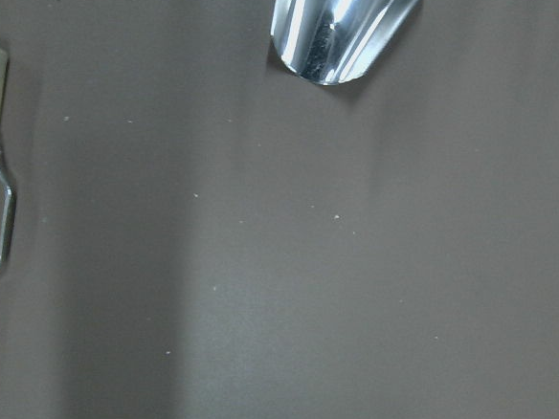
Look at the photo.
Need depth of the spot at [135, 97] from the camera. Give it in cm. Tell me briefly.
The range from the camera to the spot at [135, 97] is 31.0 centimetres.
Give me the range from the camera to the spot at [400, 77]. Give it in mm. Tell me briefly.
The spot at [400, 77] is at a depth of 318 millimetres.
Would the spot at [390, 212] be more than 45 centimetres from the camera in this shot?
no
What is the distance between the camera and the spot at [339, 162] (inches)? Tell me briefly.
The spot at [339, 162] is at a depth of 12.7 inches.
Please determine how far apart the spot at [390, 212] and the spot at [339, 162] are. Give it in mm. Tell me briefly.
The spot at [390, 212] and the spot at [339, 162] are 53 millimetres apart.
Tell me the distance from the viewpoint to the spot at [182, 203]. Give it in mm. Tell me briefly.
The spot at [182, 203] has a depth from the camera of 319 millimetres.
